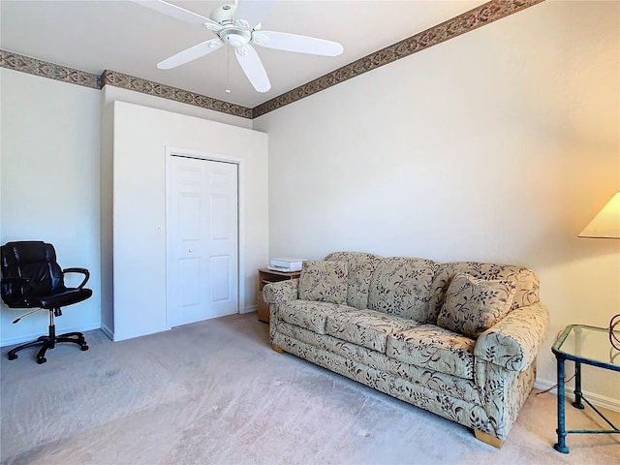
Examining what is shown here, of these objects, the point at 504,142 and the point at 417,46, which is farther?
the point at 417,46

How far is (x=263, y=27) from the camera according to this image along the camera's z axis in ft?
9.53

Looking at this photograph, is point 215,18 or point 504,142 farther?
point 504,142

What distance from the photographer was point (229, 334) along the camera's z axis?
3682 millimetres

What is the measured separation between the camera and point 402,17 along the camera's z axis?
9.18 ft

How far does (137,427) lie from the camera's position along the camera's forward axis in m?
2.02

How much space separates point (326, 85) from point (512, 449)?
144 inches

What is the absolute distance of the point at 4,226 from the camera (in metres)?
3.36

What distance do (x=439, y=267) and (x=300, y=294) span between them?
129 cm

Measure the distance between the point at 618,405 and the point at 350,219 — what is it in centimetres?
251

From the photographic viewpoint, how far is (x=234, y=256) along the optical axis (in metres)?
4.56

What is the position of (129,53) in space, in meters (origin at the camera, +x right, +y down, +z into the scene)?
(-1.79, -1.77, 3.37)

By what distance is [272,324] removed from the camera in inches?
126

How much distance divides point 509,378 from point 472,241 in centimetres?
124

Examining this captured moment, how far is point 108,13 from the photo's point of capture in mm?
2705

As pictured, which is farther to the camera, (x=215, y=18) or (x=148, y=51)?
(x=148, y=51)

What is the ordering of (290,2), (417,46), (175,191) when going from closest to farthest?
1. (290,2)
2. (417,46)
3. (175,191)

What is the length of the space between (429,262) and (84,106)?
4.01 metres

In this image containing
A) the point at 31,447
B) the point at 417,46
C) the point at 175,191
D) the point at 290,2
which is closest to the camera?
the point at 31,447

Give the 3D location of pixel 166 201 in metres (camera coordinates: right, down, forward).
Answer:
(-1.63, -0.35, 3.86)

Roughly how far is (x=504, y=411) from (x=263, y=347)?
211cm

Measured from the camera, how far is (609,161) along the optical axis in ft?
7.17

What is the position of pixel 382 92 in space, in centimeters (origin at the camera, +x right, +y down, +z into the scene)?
(72, -140, 339)
